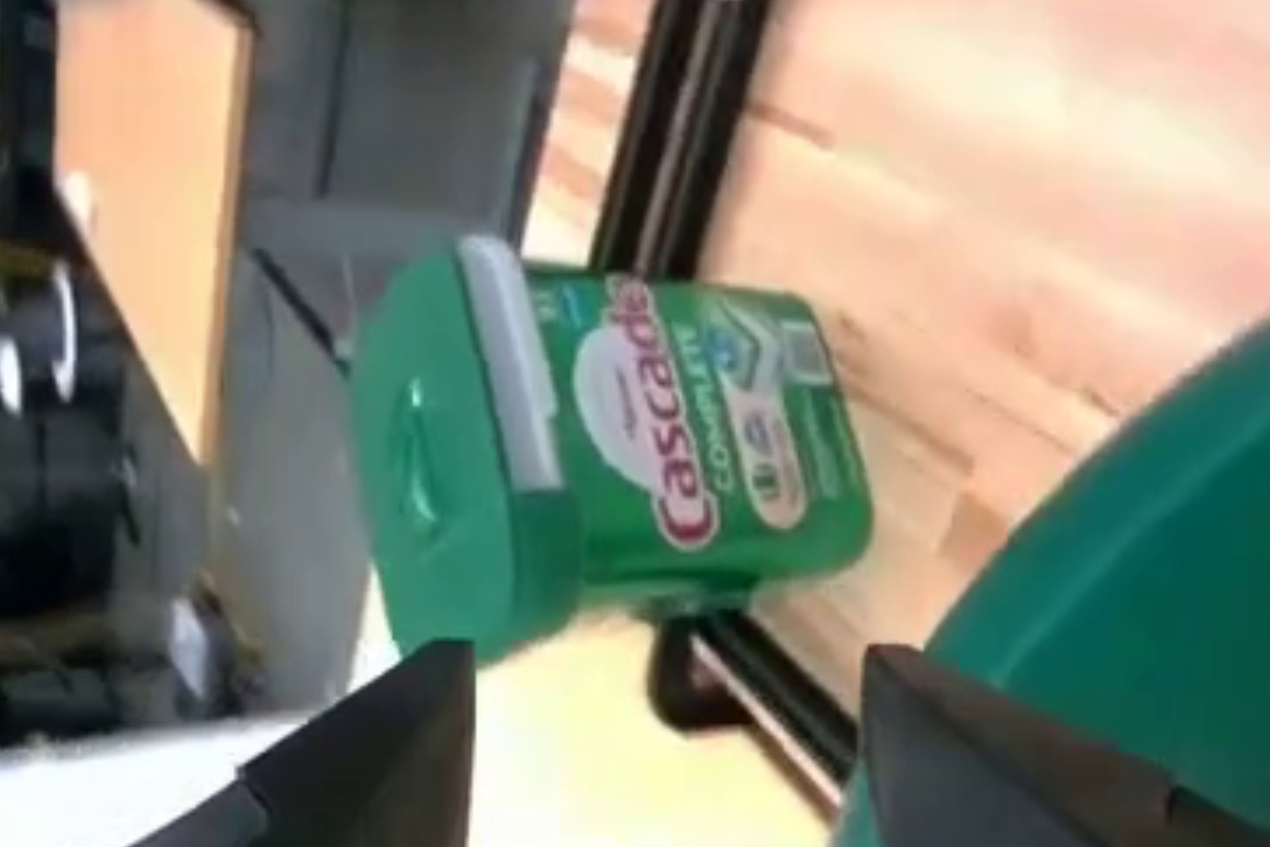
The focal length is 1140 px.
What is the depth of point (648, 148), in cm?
62.1
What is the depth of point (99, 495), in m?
4.33
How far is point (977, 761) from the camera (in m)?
0.08
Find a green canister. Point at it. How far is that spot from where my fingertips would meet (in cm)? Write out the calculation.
Where the fingertips would meet: at (676, 696), depth ≈ 11.0 cm
Green canister: at (610, 463), depth ≈ 44.1 cm
Forward = object depth − fingertip depth = 44.1 − 11.0 = 33.1 cm
Right of the fingertips ≈ 0.5 cm
Down from the fingertips ≈ -3.2 cm
Distance = √(forward² + right² + down²) = √(33.1² + 0.5² + (-3.2)²) = 33.3 cm
